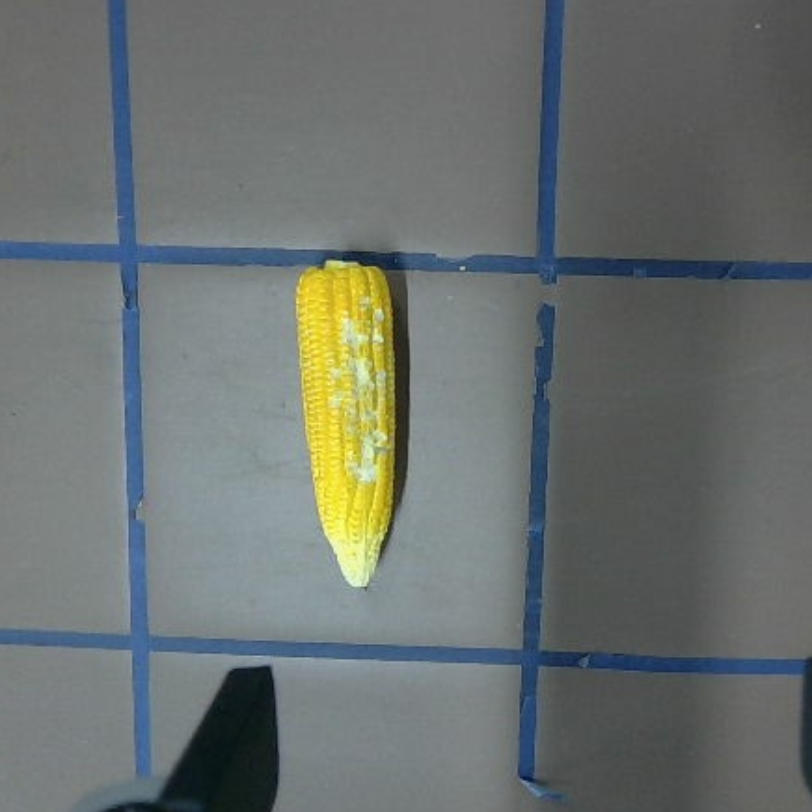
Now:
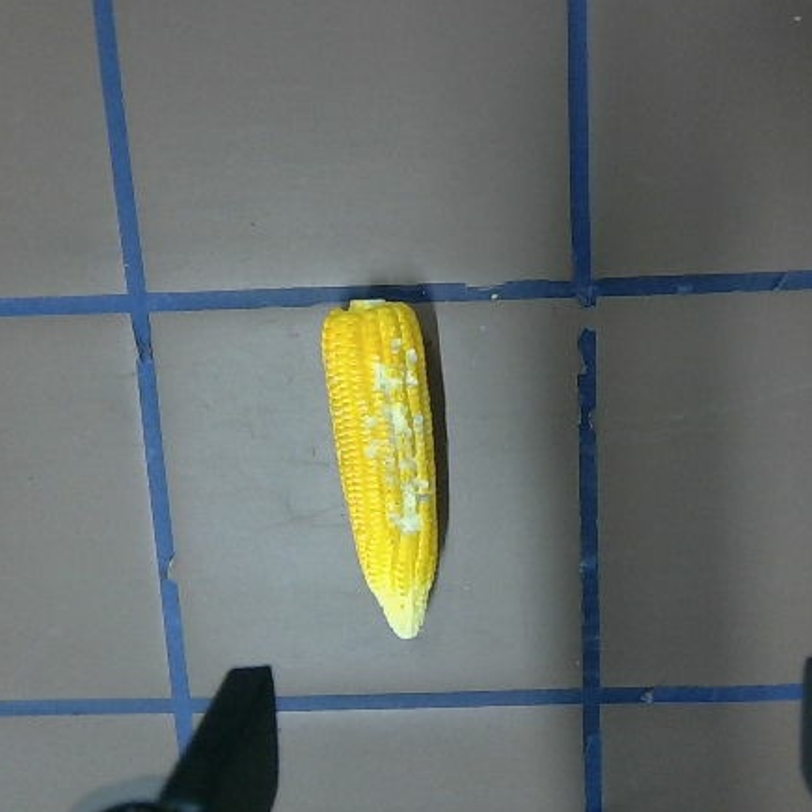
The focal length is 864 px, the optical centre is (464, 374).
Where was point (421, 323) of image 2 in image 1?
[391, 287]
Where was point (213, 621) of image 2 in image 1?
[176, 562]
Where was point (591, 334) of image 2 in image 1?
[550, 309]
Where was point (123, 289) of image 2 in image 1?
[116, 240]
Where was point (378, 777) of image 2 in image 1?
[324, 725]
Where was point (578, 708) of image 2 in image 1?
[517, 669]
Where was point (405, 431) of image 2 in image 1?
[367, 384]
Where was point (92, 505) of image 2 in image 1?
[69, 443]
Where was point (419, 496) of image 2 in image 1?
[378, 448]
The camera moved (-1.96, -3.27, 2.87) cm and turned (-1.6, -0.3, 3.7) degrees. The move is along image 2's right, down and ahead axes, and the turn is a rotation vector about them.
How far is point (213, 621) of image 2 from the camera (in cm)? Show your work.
Same point in image 1: (176, 562)
Lens distortion: small
Without the rotation = (176, 562) rotated by (1.6, 0.3, -3.7) degrees = (195, 554)
Disparity in y = 554 − 621 = -67 px
Pixels from centre = 554 − 374 = 180 px
Depth = (focal length × move down − pixels from centre × move ahead) / disparity = (864 × (-3.27) − 180 × 2.87) / (-67) = (-2825.28 − 516.6) / (-67) = -3341.88 / (-67) = 49.9 cm
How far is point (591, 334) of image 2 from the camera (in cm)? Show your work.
Same point in image 1: (550, 309)
Lens distortion: small
Without the rotation = (550, 309) rotated by (1.6, 0.3, -3.7) degrees = (550, 279)
Disparity in y = 279 − 334 = -55 px
Pixels from centre = 279 − 374 = -95 px
Depth = (focal length × move down − pixels from centre × move ahead) / disparity = (864 × (-3.27) − (-95) × 2.87) / (-55) = (-2825.28 − (-272.65)) / (-55) = -2552.63 / (-55) = 46.4 cm
